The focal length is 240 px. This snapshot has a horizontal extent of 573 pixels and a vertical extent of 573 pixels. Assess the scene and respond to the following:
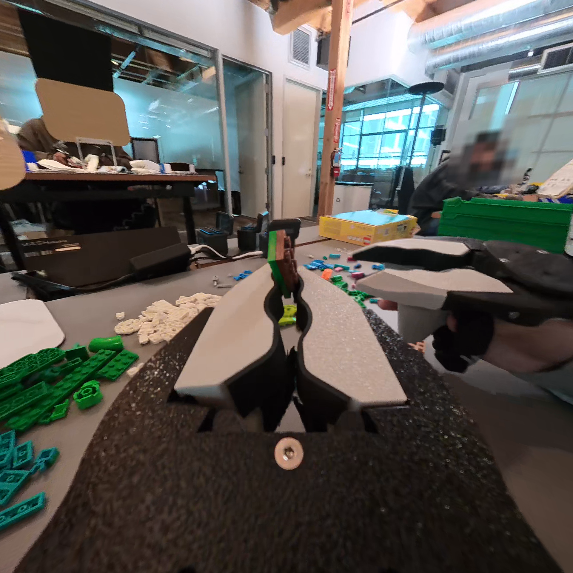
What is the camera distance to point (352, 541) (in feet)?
0.128

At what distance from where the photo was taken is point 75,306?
329mm

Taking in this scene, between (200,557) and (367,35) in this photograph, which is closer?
(200,557)

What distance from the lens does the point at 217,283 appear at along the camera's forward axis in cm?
41.5

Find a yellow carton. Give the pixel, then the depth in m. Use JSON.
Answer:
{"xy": [366, 228], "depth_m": 0.640}

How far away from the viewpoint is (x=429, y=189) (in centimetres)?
184.1

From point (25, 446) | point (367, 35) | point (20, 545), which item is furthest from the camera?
point (367, 35)

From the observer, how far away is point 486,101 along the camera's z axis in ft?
15.775

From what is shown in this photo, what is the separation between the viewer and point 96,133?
4.016 ft

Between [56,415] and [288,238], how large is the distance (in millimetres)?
220

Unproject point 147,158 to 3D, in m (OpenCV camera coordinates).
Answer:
(-1.302, -1.196, 2.248)

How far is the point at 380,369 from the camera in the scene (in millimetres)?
72

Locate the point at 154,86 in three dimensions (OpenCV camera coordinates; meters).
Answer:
(-1.703, -2.590, 3.107)

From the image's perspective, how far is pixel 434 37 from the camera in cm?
369.3

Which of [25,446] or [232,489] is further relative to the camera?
[25,446]

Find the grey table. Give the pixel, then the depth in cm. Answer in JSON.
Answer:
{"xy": [93, 297], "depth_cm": 35.4}

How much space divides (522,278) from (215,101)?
4601 millimetres

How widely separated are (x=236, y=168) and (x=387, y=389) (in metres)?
5.624

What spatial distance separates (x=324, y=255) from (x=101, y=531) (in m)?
0.558
